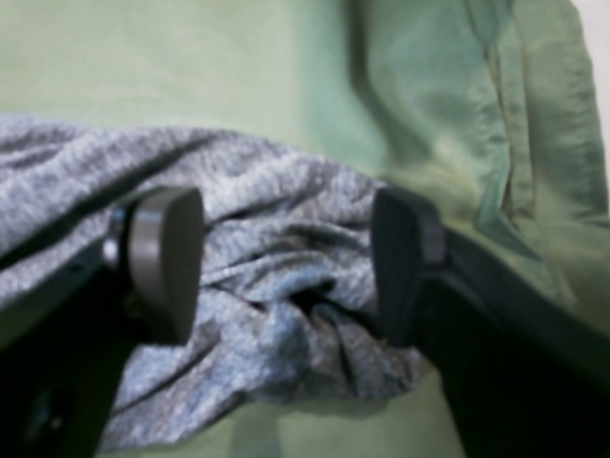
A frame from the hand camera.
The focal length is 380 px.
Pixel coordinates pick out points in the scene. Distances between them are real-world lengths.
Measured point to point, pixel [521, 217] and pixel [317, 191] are 0.121 m apart.
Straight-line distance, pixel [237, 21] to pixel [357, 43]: 0.076 m.
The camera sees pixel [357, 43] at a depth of 0.240 m.
